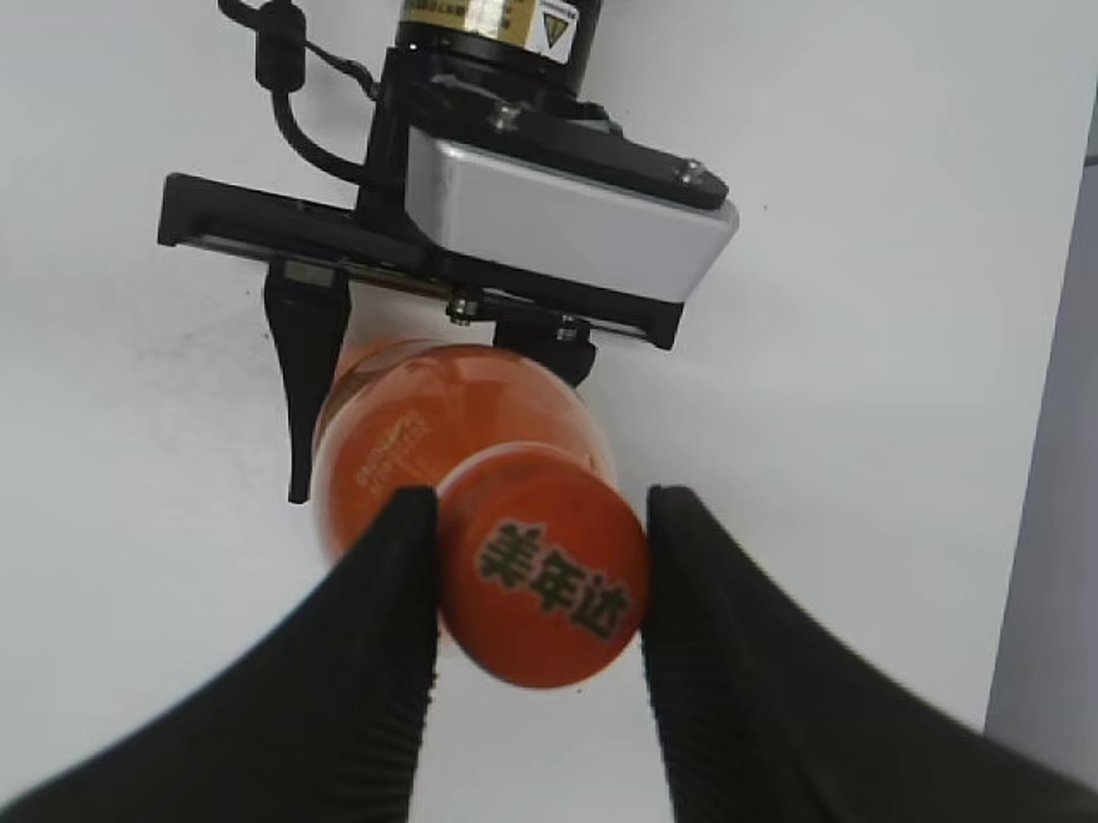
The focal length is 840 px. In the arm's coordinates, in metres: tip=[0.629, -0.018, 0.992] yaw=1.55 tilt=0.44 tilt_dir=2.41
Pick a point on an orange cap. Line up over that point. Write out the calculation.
Orange cap: pixel (544, 588)
Spot straight below the gripper: (544, 559)
Offset right in the image ≈ -0.004 m
Offset up in the image ≈ 0.001 m
Image right, in the arm's axes = (cos(yaw), sin(yaw)) = (cos(1.55), sin(1.55)) = (0.021, 1.000)
Image up, in the arm's axes = (-sin(yaw), cos(yaw)) = (-1.000, 0.021)
Move = offset right × image right + offset up × image up = -0.004 × (0.021, 1.000) + 0.001 × (-1.000, 0.021) = (-0.001, -0.004) m
New position = tip + move = (0.629, -0.018) + (-0.001, -0.004) = (0.628, -0.022) m
Distance to move = √((-0.001)² + (-0.004)²) = 0.004 m
Lined up to begin with (within 0.02 m)? 0.004 < 0.02, so yes
